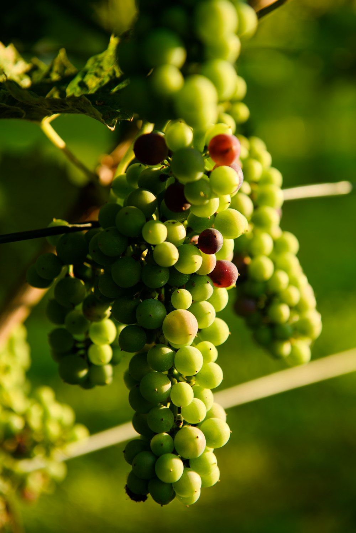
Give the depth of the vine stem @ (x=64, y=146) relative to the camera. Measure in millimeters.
283 millimeters.

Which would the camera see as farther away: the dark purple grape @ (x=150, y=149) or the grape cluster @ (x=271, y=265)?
The grape cluster.

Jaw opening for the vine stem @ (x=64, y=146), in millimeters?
3 millimeters.

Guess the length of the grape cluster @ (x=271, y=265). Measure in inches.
4.3 inches.

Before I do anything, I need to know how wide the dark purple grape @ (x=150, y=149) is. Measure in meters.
0.011 meters.

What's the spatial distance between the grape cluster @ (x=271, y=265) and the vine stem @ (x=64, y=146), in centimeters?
10.9 centimeters.

